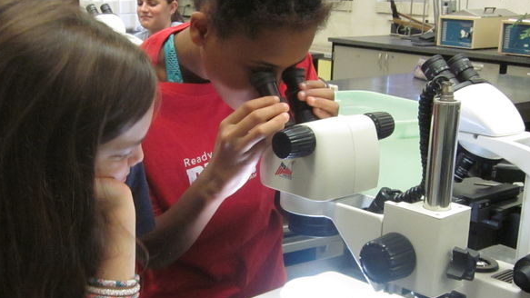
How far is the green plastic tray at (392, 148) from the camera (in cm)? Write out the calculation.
Edges: (373, 91), (373, 195)
Actual size: about 20.5 cm
Size in pixels = 195 - 91 = 104 px
Focal length: about 680 px
Depth = focal length * actual size / size in pixels = 680 * 20.5 / 104 = 134.0 cm
